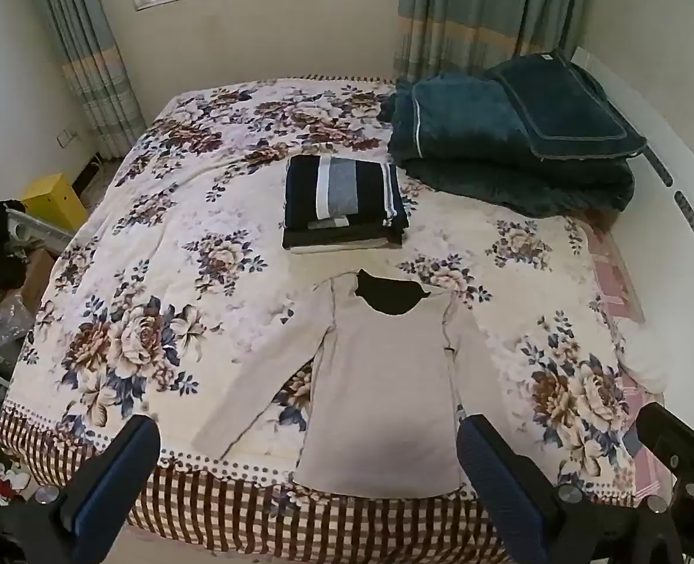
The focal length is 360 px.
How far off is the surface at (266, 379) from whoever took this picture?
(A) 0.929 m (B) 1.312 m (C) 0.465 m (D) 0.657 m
(D)
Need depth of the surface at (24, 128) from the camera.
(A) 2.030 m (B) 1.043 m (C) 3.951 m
(B)
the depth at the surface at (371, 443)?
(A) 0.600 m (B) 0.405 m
(A)
